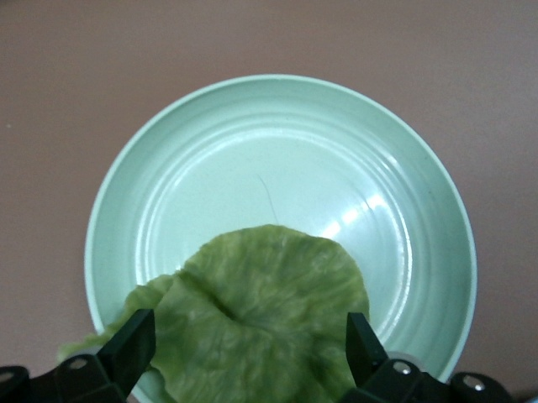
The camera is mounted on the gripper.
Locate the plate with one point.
(x=277, y=160)
